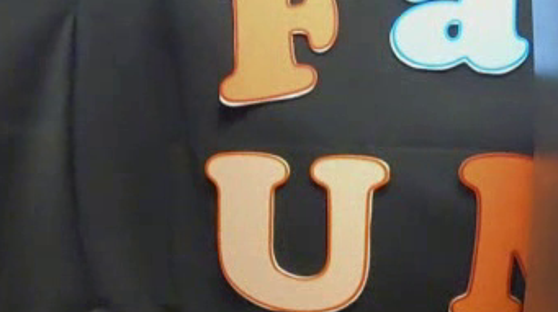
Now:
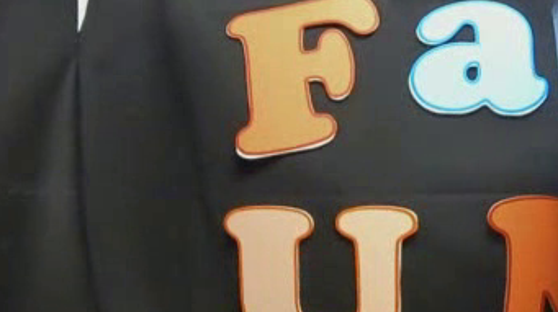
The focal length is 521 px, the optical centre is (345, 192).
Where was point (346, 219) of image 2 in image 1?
[320, 167]
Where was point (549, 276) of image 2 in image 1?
[516, 235]
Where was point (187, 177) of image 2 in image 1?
[172, 123]
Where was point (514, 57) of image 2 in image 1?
[496, 17]
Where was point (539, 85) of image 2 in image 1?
[519, 45]
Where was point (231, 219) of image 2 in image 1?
[212, 164]
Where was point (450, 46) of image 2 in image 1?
[433, 4]
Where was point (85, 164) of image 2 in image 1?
[78, 111]
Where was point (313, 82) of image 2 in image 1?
[297, 35]
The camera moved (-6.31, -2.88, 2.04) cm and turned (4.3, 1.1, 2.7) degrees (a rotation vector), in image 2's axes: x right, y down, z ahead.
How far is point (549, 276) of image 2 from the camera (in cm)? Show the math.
Match in image 1: (516, 235)
Lens distortion: too large to triangulate
Depth ≈ 82.4 cm
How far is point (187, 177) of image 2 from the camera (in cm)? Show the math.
Match in image 1: (172, 123)
Lens distortion: too large to triangulate
Depth ≈ 100.3 cm
